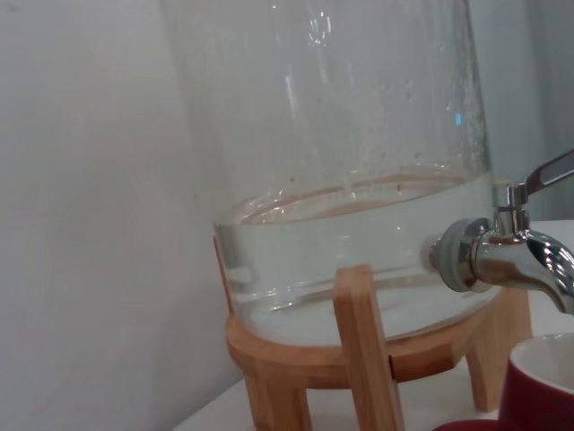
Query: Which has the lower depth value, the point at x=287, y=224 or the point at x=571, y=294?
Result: the point at x=571, y=294
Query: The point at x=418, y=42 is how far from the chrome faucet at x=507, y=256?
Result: 0.096 m
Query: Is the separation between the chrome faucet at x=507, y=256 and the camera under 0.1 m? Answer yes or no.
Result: no
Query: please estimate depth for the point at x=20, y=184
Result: 0.327 m
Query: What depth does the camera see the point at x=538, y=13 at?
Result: 0.993 m
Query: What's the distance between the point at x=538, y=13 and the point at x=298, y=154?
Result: 0.942 m
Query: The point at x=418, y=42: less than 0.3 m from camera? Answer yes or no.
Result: yes
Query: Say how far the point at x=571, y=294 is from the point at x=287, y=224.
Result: 0.116 m
